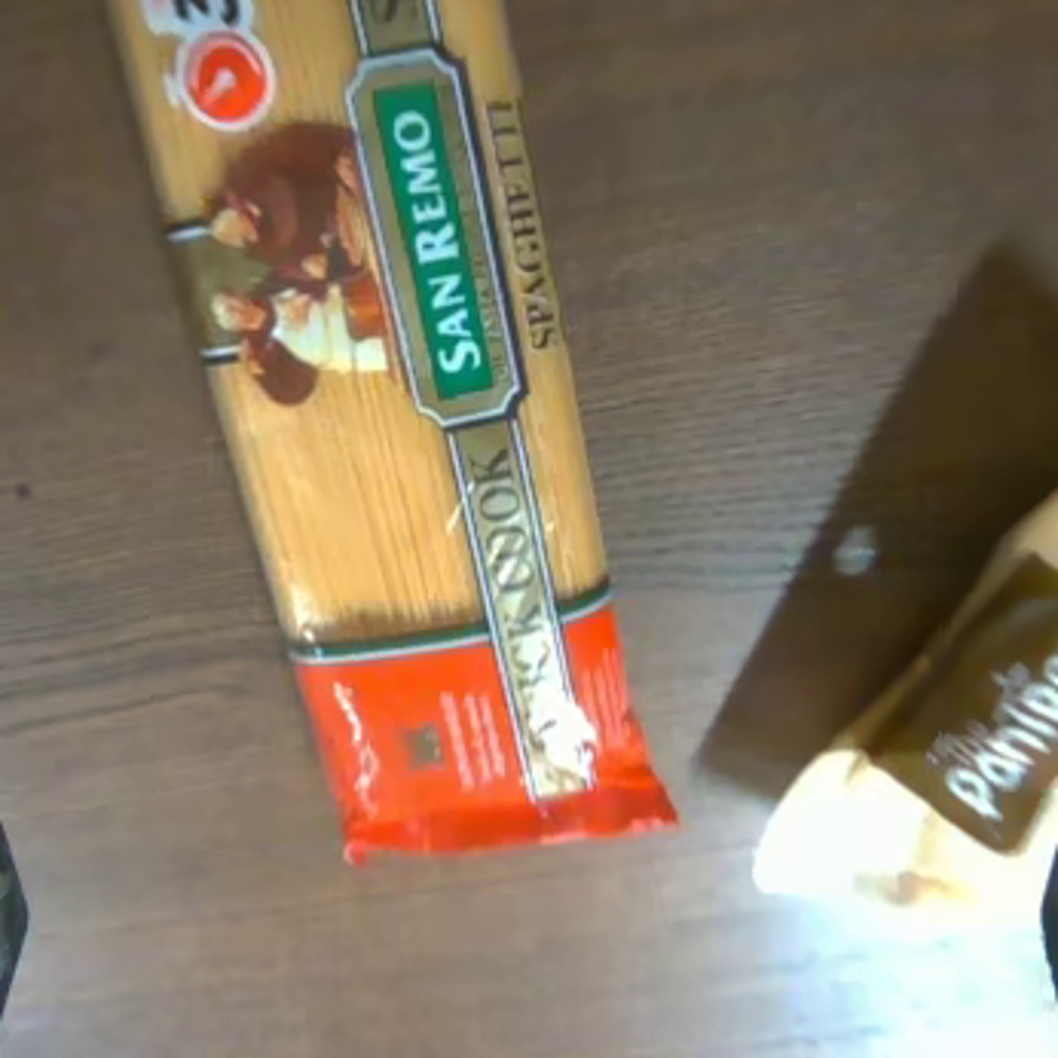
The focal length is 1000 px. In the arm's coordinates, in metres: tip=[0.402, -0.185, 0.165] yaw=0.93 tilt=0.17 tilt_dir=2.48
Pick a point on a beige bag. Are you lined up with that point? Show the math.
Beige bag: pixel (1010, 720)
Where the gripper would land: (543, 493)
Error right in the picture ≈ 0.111 m
Error up in the picture ≈ -0.052 m
Picture right, in the arm's axes = (cos(yaw), sin(yaw)) = (cos(0.93), sin(0.93)) = (0.598, 0.802)
Picture up, in the arm's axes = (-sin(yaw), cos(yaw)) = (-0.802, 0.598)
Move = error right × picture right + error up × picture up = 0.111 × (0.598, 0.802) + (-0.052) × (-0.802, 0.598) = (0.108, 0.058) m
Goal = tip + move = (0.402, -0.185) + (0.108, 0.058) = (0.510, -0.127) m
Distance to move = √(0.108² + 0.058²) = 0.123 m
Lined up (within 0.02 m)? 0.123 ≥ 0.02, so no
